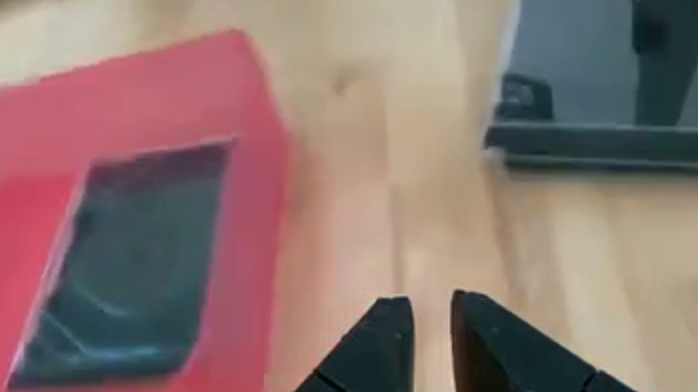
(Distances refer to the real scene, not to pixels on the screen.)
the spot at (x=597, y=155) / the spot at (x=227, y=27) distance = 27.5 centimetres
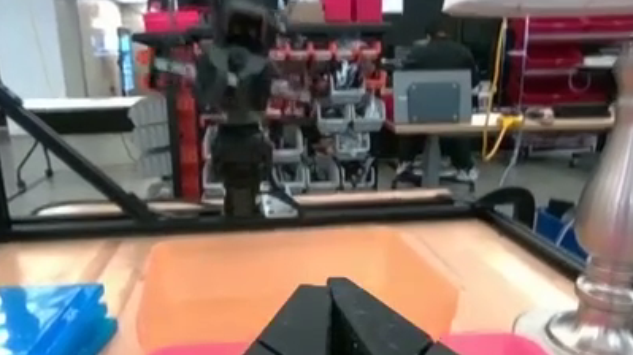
the spot at (x=207, y=227) / the spot at (x=151, y=114) distance = 220.8 centimetres
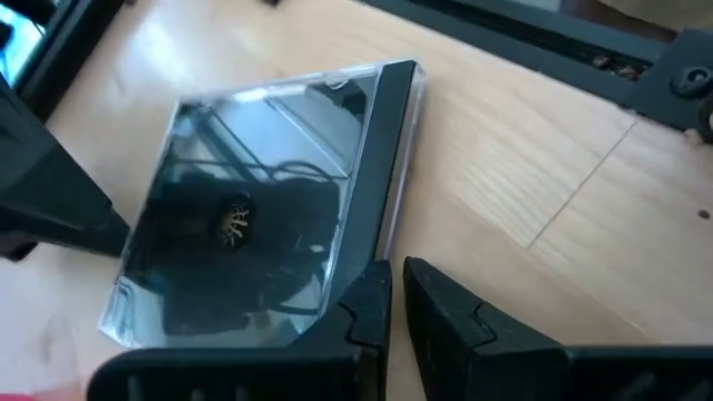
the spot at (x=350, y=135) / the spot at (x=495, y=27) distance = 5.9 centimetres
